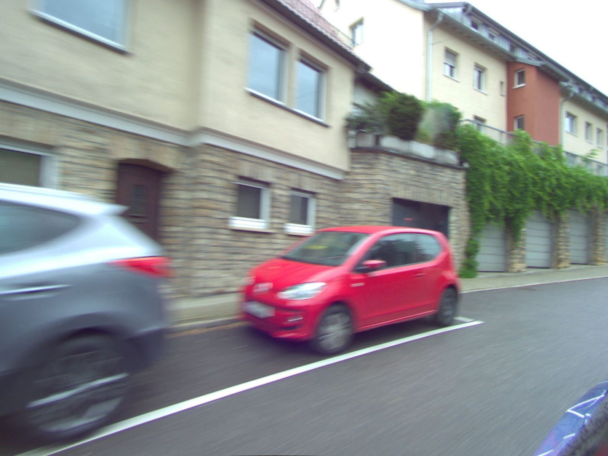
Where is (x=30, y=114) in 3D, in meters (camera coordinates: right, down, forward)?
(-3.90, -1.56, 5.09)

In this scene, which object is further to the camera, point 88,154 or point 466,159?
point 466,159

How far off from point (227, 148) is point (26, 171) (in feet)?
10.8

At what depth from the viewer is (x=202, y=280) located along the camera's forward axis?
6.70 metres

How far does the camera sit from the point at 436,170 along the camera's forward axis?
1093 cm

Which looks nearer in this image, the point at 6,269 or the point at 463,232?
the point at 6,269

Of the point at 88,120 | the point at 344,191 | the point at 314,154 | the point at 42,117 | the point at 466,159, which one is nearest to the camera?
the point at 42,117

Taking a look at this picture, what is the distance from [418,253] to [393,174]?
4866mm

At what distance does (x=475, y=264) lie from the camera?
1196 cm

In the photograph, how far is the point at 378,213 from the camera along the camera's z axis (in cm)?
974

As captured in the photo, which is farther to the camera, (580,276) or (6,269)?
(580,276)

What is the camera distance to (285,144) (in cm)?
801

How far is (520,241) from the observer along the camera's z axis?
1299 cm

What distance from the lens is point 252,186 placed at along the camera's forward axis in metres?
8.09

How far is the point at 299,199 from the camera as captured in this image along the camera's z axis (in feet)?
30.3

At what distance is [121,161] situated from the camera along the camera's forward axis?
636cm

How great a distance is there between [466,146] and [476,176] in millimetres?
934

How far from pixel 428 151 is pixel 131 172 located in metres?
7.77

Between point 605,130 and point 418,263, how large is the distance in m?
34.5

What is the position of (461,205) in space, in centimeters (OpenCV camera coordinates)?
(455, -65, 1138)

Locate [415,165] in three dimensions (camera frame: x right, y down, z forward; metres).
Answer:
(3.02, -1.65, 10.48)

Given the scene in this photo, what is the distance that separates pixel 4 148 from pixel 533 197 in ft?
45.7

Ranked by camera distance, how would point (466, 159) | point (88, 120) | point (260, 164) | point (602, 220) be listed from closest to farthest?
point (88, 120), point (260, 164), point (466, 159), point (602, 220)
